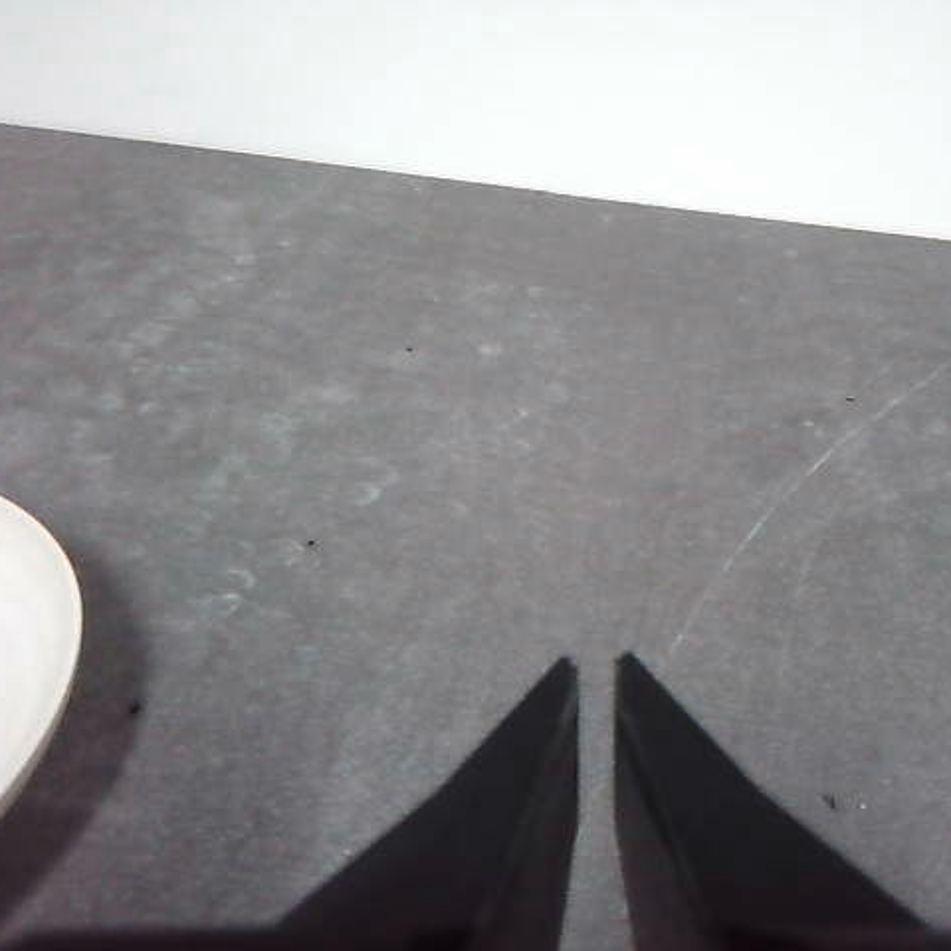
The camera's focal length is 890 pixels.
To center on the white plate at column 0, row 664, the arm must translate left.
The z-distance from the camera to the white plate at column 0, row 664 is 25 centimetres.
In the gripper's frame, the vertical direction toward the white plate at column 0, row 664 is down.
